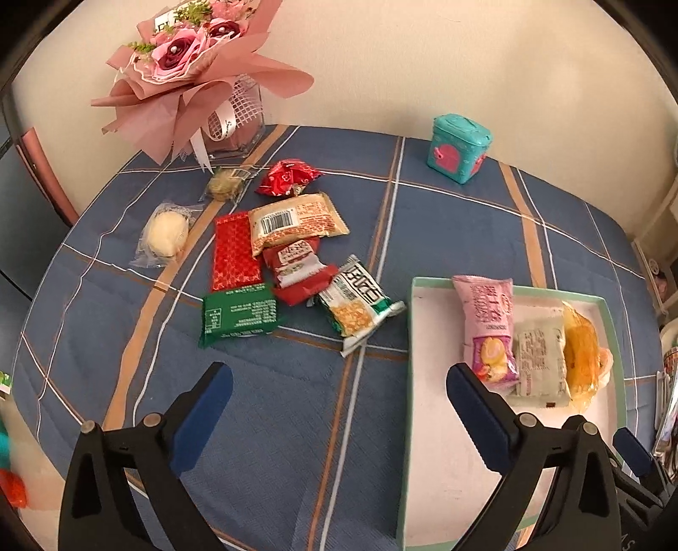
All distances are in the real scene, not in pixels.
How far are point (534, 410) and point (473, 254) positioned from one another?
0.605 ft

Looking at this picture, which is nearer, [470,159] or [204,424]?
[204,424]

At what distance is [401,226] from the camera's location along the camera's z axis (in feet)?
0.943

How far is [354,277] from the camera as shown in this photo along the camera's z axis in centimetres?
22.5

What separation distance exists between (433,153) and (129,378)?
1.599 feet

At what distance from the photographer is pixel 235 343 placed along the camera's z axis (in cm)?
22.1

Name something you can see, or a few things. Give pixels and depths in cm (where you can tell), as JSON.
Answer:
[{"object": "green-white packet", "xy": [360, 305], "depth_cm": 20.9}, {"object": "glass vase", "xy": [248, 133]}, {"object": "beige packet", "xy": [297, 221], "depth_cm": 24.9}, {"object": "clear-wrapped bun", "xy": [165, 233]}, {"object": "pink packet", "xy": [487, 326], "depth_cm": 18.2}, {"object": "teal box", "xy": [458, 146], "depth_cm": 29.3}]

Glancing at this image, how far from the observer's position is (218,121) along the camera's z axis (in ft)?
0.808

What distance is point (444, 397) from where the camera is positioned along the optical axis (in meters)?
0.193

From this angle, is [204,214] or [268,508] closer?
[268,508]

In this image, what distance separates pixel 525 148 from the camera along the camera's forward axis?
342 millimetres

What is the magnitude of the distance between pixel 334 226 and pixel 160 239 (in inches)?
7.81

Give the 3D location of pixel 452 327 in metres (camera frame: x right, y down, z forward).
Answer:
(0.106, 0.034, 0.224)

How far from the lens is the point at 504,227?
29.2 centimetres

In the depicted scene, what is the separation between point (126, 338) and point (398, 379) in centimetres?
28.9

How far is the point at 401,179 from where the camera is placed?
331 mm

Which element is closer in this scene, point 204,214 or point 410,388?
point 410,388

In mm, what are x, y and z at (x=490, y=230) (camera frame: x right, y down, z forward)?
(197, -78, 288)
